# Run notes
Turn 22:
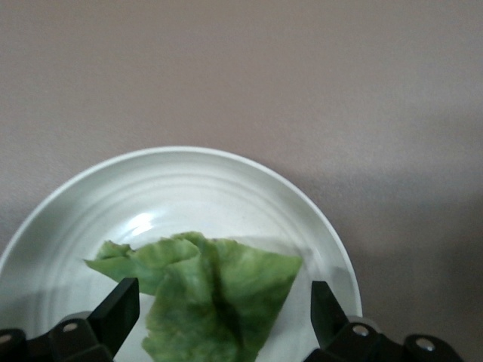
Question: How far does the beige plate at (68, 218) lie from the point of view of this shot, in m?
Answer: 0.159 meters

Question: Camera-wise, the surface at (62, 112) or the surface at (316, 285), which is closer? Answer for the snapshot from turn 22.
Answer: The surface at (316, 285)

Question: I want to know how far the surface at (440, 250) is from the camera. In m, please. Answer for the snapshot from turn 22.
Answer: 0.190 meters

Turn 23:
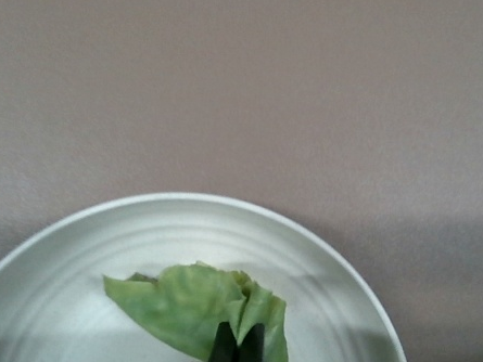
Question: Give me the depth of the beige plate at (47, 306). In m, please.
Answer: 0.180 meters

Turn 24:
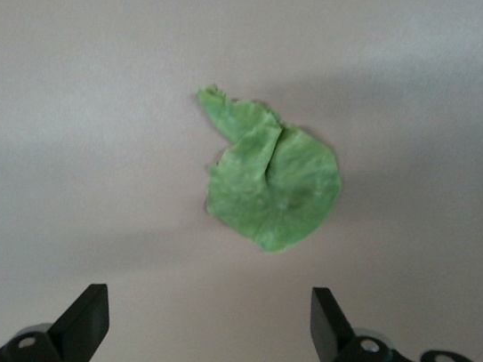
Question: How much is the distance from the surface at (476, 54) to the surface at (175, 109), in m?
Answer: 0.235 meters

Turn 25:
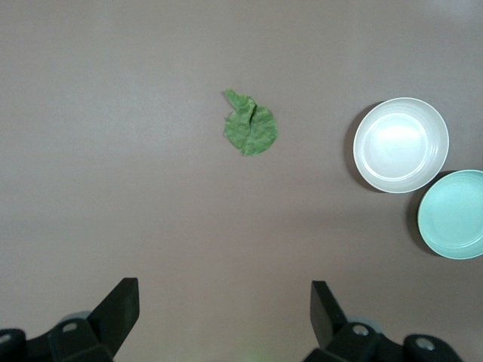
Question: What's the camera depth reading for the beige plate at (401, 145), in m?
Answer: 0.618 meters

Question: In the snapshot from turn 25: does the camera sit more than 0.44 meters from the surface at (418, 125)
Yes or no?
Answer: Yes

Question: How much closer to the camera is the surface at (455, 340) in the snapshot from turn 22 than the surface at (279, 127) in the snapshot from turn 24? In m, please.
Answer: 0.076 meters

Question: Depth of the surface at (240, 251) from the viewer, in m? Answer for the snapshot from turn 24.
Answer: 0.301 meters

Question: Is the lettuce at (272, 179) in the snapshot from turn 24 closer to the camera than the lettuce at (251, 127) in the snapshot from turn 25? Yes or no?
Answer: Yes

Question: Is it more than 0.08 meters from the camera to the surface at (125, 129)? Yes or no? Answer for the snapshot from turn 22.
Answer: Yes

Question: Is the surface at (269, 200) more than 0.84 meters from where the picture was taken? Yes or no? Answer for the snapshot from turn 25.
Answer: No

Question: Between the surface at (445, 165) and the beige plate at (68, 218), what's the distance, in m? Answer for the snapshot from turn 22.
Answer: 0.234 meters

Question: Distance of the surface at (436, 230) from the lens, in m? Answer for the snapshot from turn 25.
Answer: 0.645 meters

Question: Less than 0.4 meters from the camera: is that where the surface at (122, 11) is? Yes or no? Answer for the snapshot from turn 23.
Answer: Yes

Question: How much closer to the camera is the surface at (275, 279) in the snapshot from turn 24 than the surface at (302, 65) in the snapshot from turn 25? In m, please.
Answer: 0.301 meters

